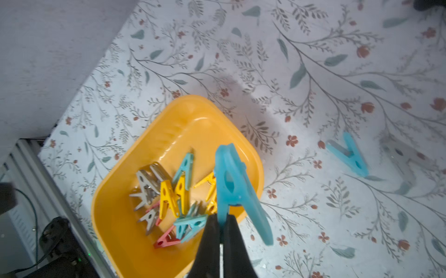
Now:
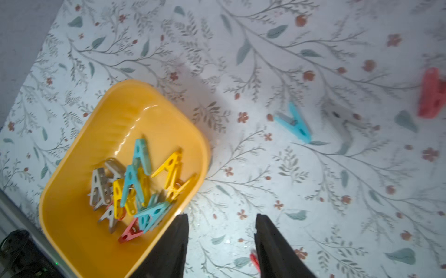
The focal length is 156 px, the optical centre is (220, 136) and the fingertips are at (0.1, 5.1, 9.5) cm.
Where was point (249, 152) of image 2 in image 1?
[295, 176]
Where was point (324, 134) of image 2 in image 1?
[381, 170]
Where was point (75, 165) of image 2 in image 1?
[128, 165]
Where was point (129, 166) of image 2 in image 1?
[176, 174]
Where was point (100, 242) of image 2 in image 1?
[137, 243]
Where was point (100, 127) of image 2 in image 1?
[155, 133]
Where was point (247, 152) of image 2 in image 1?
[294, 177]
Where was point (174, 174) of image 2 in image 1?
[216, 188]
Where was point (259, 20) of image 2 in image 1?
[318, 48]
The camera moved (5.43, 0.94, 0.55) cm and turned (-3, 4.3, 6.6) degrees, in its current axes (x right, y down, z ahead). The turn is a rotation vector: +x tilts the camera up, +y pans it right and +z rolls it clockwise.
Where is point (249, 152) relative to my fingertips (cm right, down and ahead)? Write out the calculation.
Match in image 1: (295, 176)
Lens distortion: small
Corrected for the turn = (295, 176) rotated by (3, -4.3, -6.6) degrees = (284, 158)
Parallax in x = 284 - 249 = 35 px
Pixels from centre = 284 - 220 = 64 px
Depth = (focal length * move right - pixels from centre * move ahead) / parallax = (156 * 5.43 - 64 * 0.55) / 35 = (847.08 - 35.2) / 35 = 811.88 / 35 = 23.2 cm
Right of the camera ~ 4.2 cm
Down from the camera ~ 2.1 cm
From the fingertips = (right, down, depth) - fingertips = (4.2, 2.1, 23.2) - (0.1, 5.1, 9.5) = (4.1, -3.0, 13.7) cm
If I closed now, would that point be between the fingertips? no
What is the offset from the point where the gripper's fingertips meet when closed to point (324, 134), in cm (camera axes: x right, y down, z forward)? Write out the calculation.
Match in image 1: (381, 170)
Lens distortion: small
Corrected for the turn = (381, 170) rotated by (3, -4.3, -6.6) degrees = (360, 143)
Parallax in x = 360 - 324 = 36 px
Pixels from centre = 360 - 220 = 140 px
Depth = (focal length * move right - pixels from centre * move ahead) / parallax = (156 * 5.43 - 140 * 0.55) / 36 = (847.08 - 77) / 36 = 770.08 / 36 = 21.4 cm
Right of the camera = (x - centre x) * depth / focal length = (324 - 220) * 21.4 / 156 = 14.3 cm
Down from the camera = (y - centre y) * depth / focal length = (134 - 136) * 21.4 / 156 = -0.3 cm
From the fingertips = (right, down, depth) - fingertips = (14.3, -0.3, 21.4) - (0.1, 5.1, 9.5) = (14.2, -5.4, 11.9) cm
If I closed now, would that point be between the fingertips? no
